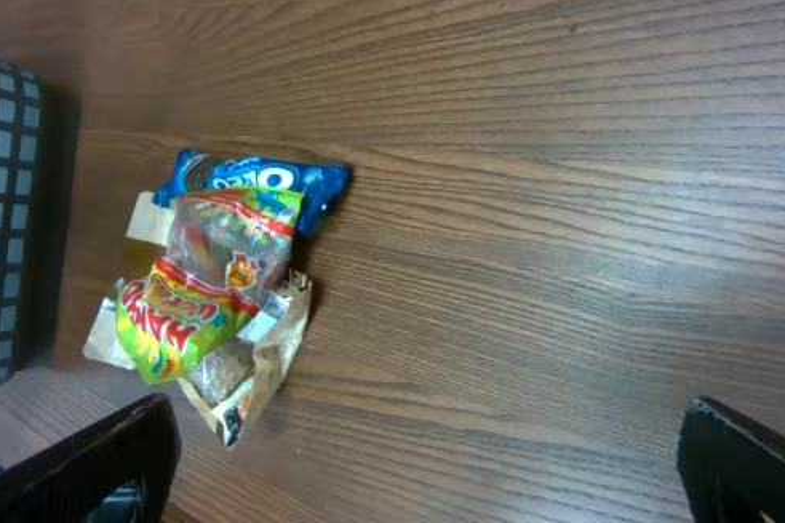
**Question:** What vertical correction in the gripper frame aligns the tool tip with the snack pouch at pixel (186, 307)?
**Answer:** down: 12.8 cm

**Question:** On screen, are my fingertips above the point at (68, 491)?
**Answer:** yes

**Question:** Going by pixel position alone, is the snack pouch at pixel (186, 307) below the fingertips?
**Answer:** no

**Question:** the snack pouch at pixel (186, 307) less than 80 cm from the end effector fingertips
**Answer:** yes

